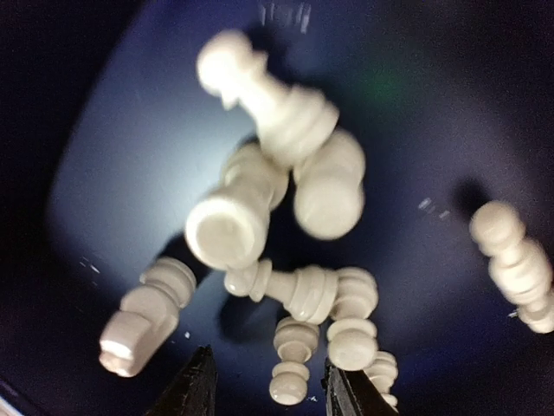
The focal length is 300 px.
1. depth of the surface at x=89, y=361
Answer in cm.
8.6 centimetres
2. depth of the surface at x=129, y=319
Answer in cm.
6.1 centimetres
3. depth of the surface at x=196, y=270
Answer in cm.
9.0 centimetres
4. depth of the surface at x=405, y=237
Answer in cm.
7.5 centimetres
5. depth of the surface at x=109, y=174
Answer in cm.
7.9 centimetres
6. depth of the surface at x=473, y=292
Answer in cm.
8.0 centimetres
